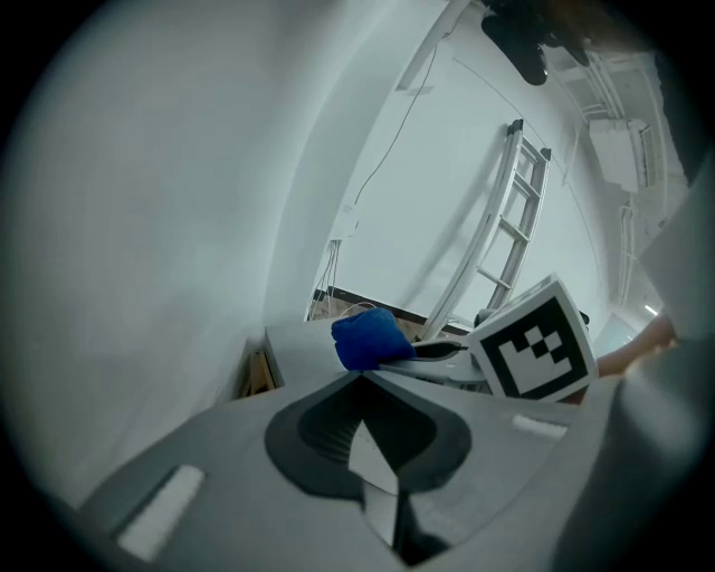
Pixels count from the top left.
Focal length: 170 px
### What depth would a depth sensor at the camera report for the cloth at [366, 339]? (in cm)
18.1 cm

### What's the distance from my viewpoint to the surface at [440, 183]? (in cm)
95.6 cm

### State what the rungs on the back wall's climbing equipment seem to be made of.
Metal

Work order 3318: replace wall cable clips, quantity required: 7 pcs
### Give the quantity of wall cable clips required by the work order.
The work order requires 7 pcs of wall cable clips.

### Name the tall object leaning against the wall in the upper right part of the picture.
A ladder

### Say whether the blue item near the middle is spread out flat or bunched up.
Bunched up

